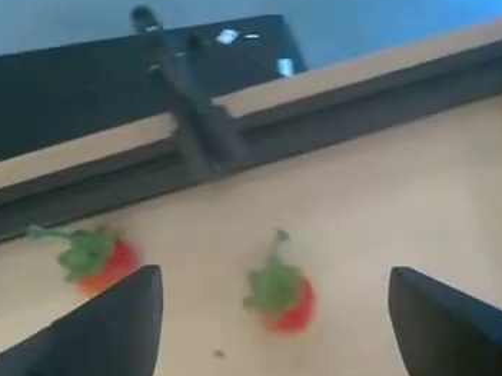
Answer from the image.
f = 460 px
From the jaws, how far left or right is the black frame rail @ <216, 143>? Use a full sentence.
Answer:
In the left-right direction, the black frame rail @ <216, 143> is displaced from the claw by 2.2 centimeters to the left.
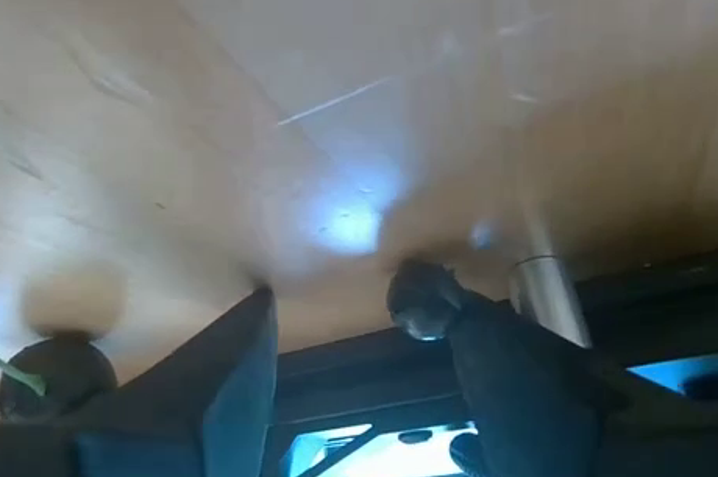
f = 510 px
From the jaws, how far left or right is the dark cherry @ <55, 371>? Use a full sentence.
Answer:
In the left-right direction, the dark cherry @ <55, 371> is displaced from the claw by 7.2 centimeters to the left.
